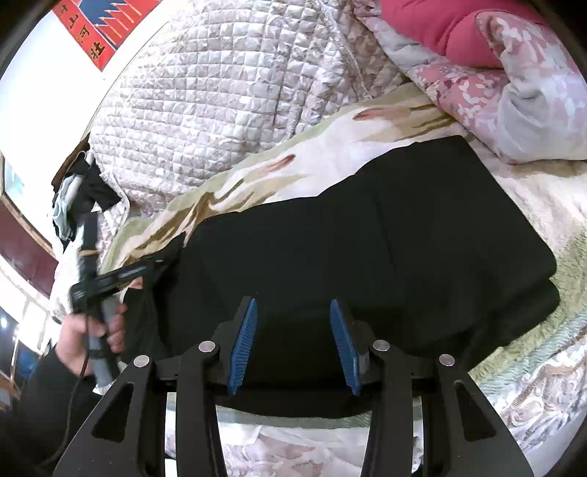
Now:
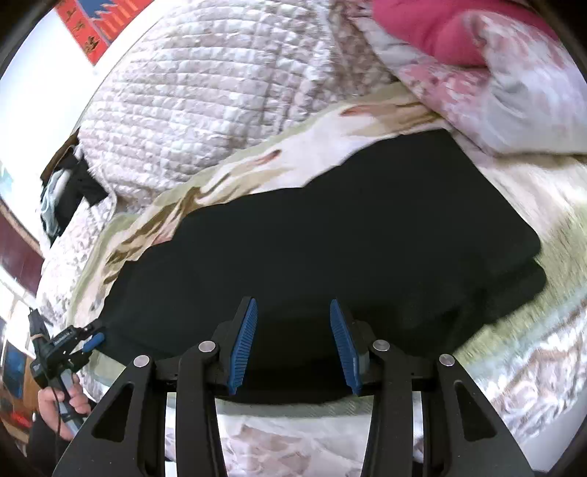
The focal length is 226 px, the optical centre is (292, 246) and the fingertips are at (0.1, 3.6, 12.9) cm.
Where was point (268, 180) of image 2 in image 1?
[282, 187]
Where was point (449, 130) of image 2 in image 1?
[464, 136]
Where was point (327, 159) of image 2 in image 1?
[342, 166]
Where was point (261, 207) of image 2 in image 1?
[277, 218]
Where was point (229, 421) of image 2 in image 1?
[245, 430]
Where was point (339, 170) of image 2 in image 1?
[355, 178]
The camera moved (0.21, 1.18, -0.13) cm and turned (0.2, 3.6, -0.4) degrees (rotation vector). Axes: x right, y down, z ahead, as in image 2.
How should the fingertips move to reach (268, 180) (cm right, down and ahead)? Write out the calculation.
Match in image 1: (282, 187)
Lens distortion: small
Without the rotation = (282, 187) rotated by (-0.2, -3.6, 0.4) degrees = (268, 187)
Parallax in y = 187 - 180 = 7 px, too small to triangulate
Depth by eye ~ 30.4 cm
Right of the camera ~ -3.3 cm
Down from the camera ~ -9.2 cm
From the fingertips = (right, down, depth) - fingertips = (-3.3, -9.2, 30.4) - (0.1, 3.6, 12.9) = (-3.4, -12.8, 17.5) cm
Is that point where the fingertips would close? no
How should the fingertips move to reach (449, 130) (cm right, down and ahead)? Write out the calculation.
Match in image 1: (464, 136)
Lens distortion: large, but it mostly cancels out here
Without the rotation = (464, 136) rotated by (-0.2, -3.6, 0.4) degrees = (443, 143)
Parallax in y = 143 - 130 = 13 px
Pixels from centre = 143 - 246 = -103 px
Depth = (focal length * move down - pixels from centre * move ahead) / parallax = (226 * 1.18 - (-103) * (-0.13)) / 13 = (266.68 - 13.39) / 13 = 253.29 / 13 = 19.5 cm
Right of the camera ~ 18.8 cm
Down from the camera ~ -13.9 cm
From the fingertips = (right, down, depth) - fingertips = (18.8, -13.9, 19.5) - (0.1, 3.6, 12.9) = (18.7, -17.5, 6.6) cm
Is that point where the fingertips would close? no
